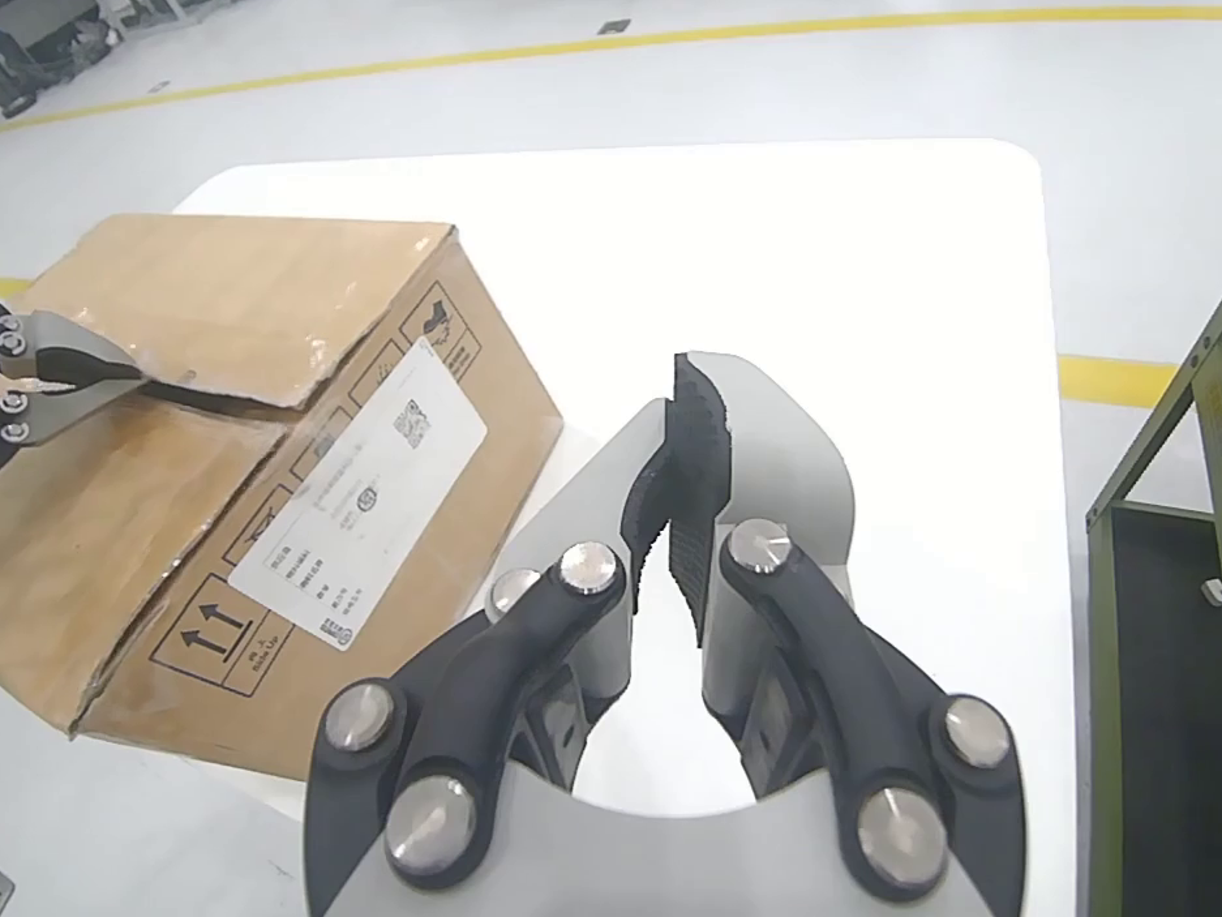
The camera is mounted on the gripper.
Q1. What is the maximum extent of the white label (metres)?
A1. 0.129 meters

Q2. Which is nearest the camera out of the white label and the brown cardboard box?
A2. the brown cardboard box

